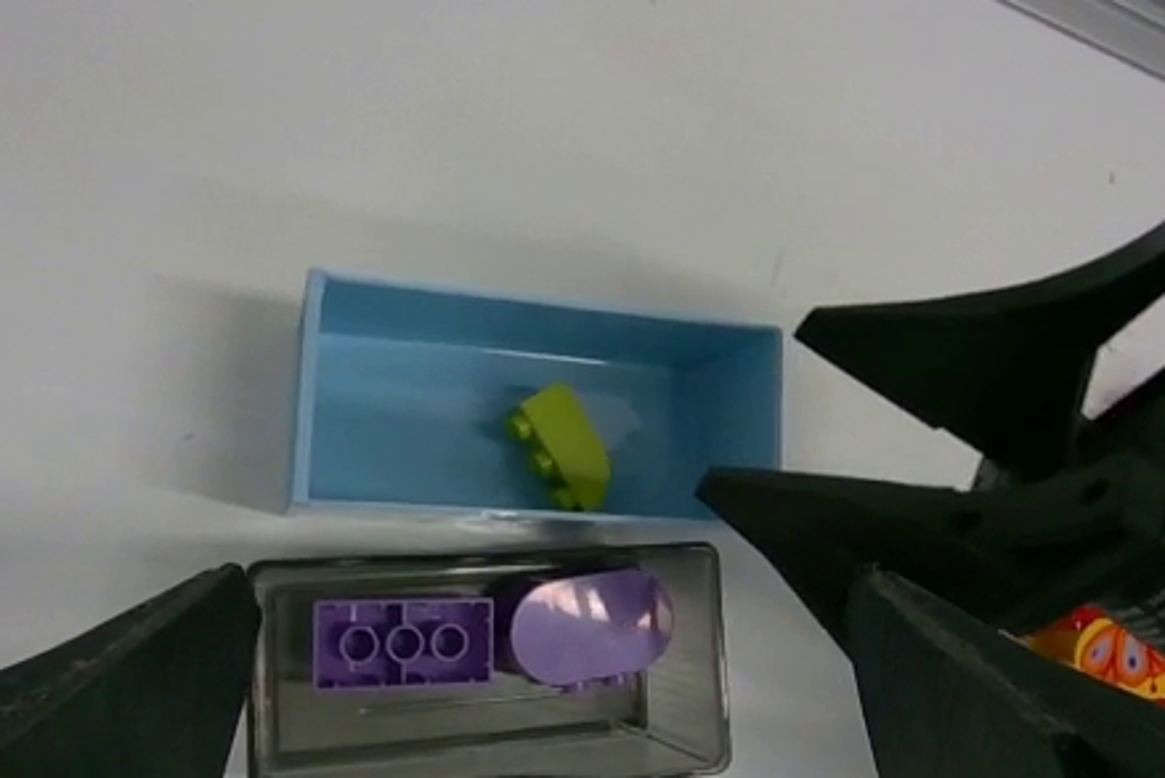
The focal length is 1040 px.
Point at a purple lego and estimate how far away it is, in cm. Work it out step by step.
Location: (380, 643)
Endpoints: (314, 643), (492, 643)
Span in the image = 492 - 314 = 178 px
Actual span: about 6.3 cm
Distance from the camera = focal length * actual span / span in the image = 1040 * 6.3 / 178 = 36.8 cm
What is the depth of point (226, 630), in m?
0.141
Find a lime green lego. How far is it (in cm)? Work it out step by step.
Location: (569, 458)
Endpoints: (537, 469), (594, 434)
Span in the image = sqrt((594 - 537)^2 + (469 - 434)^2) = 67 px
Actual span: about 2.5 cm
Distance from the camera = focal length * actual span / span in the image = 1040 * 2.5 / 67 = 38.8 cm
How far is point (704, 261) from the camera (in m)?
0.449
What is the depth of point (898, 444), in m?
0.471
